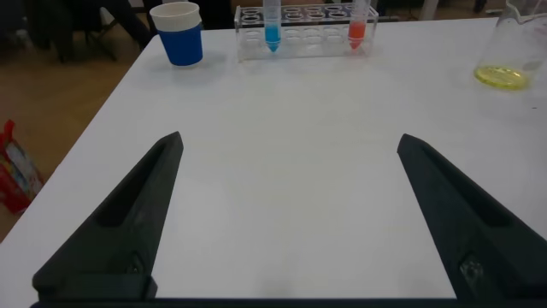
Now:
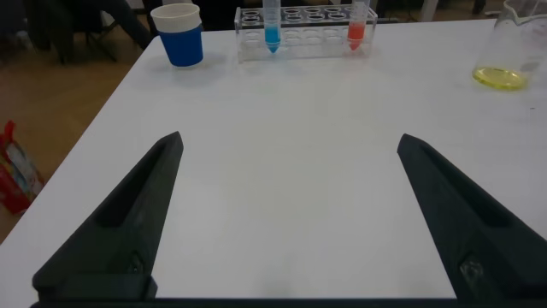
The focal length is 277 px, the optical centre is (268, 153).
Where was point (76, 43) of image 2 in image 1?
[75, 41]
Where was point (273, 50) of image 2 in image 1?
[273, 49]
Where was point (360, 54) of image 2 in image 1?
[361, 53]
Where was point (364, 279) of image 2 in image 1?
[365, 280]
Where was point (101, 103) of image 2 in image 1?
[101, 102]
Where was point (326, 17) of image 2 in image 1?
[327, 16]
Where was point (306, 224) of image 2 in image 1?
[306, 225]
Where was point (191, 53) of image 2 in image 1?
[191, 52]
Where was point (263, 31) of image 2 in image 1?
[263, 30]
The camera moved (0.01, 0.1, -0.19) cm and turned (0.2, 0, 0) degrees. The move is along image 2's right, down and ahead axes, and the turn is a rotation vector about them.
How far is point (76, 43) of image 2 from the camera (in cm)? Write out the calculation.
In image 1: (75, 41)
Lens distortion: small
With the camera's turn undone = (75, 41) rotated by (-0.2, 0, 0) degrees = (75, 42)
Parallax in x = 75 - 76 = -1 px, too small to triangulate
Estimated depth ~ 236.5 cm
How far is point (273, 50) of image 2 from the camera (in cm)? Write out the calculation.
In image 1: (273, 49)
Lens distortion: small
With the camera's turn undone = (273, 49) rotated by (-0.2, 0, 0) degrees = (273, 50)
Parallax in x = 273 - 273 = 0 px, too small to triangulate
Estimated depth ~ 49.1 cm
